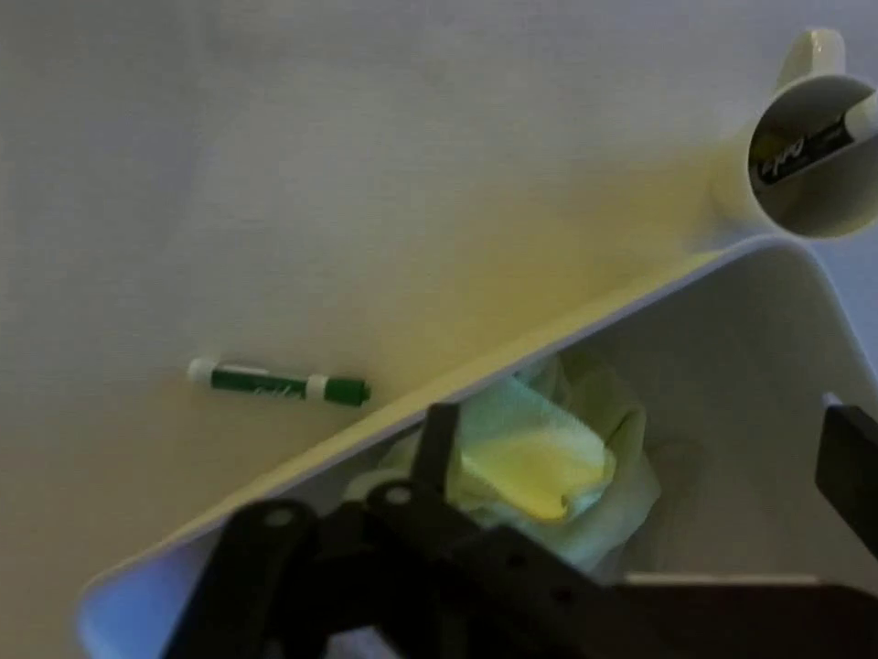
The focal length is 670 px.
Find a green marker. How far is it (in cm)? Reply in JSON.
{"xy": [271, 381], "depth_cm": 45.9}
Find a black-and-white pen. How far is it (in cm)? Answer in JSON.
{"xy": [829, 140], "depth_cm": 35.5}
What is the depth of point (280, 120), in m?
0.442
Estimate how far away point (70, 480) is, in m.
0.484
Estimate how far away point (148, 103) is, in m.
0.444
